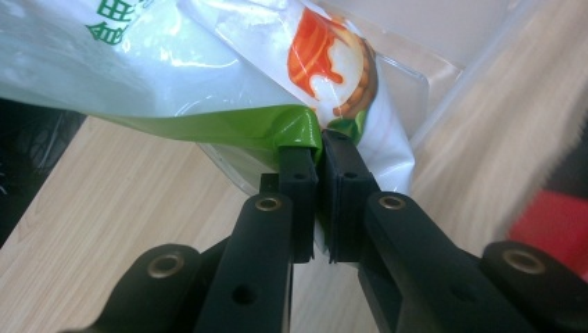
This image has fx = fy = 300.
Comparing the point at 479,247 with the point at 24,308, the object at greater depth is the point at 24,308.
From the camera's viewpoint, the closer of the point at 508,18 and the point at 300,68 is the point at 300,68.
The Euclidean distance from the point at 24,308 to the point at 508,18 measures 16.2 inches.
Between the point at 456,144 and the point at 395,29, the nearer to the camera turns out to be the point at 456,144.
